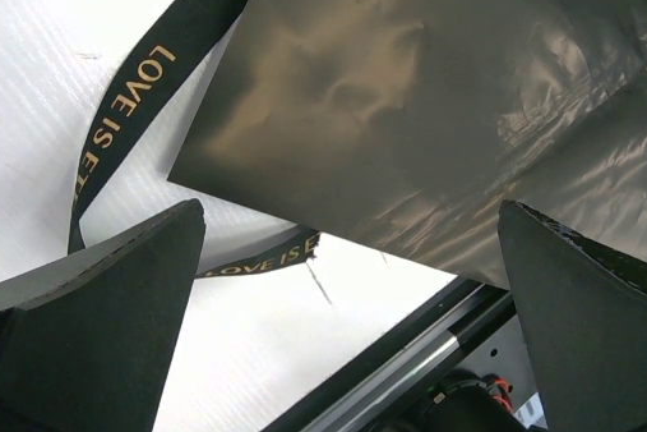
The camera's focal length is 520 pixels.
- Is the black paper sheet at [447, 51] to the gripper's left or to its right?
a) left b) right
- b) right
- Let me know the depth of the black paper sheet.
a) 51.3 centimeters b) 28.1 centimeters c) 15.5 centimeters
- b) 28.1 centimeters
